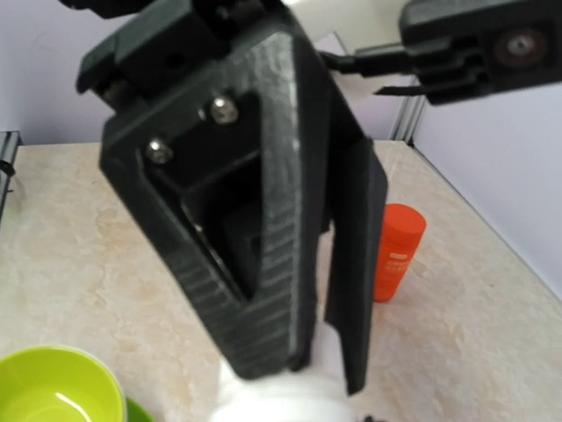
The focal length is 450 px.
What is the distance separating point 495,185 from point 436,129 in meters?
0.187

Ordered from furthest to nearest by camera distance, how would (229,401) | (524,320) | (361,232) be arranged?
(524,320) → (361,232) → (229,401)

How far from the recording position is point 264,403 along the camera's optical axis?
8.1cm

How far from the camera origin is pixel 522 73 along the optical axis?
0.120 m

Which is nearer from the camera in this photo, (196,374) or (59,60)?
(196,374)

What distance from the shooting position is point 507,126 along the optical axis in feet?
2.252

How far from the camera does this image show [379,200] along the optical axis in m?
0.144

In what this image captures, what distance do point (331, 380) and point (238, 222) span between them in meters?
0.070

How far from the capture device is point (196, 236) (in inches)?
4.20

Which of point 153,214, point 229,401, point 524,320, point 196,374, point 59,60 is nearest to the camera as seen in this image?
point 229,401

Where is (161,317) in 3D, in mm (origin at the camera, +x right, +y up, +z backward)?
(-116, -107, -437)

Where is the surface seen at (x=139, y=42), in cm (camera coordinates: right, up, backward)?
(-3.6, 4.4, -11.0)

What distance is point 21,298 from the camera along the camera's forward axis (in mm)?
417

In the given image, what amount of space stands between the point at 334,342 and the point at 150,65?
0.274 feet

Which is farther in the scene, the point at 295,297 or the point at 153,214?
the point at 153,214

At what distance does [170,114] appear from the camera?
111 millimetres

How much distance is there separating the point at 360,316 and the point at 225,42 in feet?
0.267

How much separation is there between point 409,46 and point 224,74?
0.051 m

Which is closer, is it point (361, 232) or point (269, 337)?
point (269, 337)

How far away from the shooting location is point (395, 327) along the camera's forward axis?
1.584ft

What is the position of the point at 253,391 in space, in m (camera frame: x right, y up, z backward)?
(-0.005, -0.035, -0.084)

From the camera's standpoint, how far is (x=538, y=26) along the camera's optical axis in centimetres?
10.5

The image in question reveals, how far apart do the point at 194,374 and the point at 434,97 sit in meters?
0.343
